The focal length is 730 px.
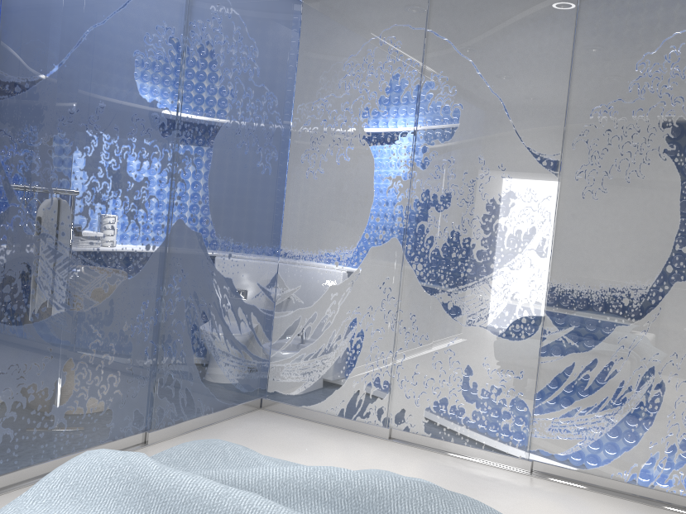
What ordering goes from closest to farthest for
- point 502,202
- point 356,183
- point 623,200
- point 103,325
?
point 103,325 < point 623,200 < point 502,202 < point 356,183

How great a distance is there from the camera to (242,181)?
174 inches

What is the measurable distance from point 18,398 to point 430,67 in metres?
2.81

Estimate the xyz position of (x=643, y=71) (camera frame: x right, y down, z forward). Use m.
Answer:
(1.56, -0.96, 3.77)

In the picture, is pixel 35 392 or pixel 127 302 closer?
pixel 35 392

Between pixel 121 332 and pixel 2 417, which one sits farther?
pixel 121 332

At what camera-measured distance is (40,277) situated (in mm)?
3238

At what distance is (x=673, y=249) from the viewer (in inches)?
146

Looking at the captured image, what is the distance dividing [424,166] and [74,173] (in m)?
1.97

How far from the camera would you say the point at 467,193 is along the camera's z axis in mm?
4201

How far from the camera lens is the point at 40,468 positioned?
335 cm

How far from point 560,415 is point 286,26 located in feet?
9.38

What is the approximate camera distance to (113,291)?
3.63 m

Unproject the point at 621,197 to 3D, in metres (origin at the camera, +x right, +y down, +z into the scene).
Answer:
(1.47, -0.31, 3.83)

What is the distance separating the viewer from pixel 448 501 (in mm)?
2034

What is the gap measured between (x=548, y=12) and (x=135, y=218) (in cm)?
246

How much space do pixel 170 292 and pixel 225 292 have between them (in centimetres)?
49

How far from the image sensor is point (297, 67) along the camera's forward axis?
4.71 m

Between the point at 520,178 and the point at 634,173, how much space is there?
59 centimetres

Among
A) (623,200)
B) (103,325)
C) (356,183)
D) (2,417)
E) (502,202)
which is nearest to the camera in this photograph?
(2,417)

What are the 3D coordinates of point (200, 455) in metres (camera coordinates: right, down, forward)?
(-0.46, 0.65, 2.41)

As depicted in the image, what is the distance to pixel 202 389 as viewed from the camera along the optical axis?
14.1 feet

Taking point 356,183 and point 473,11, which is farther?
point 356,183
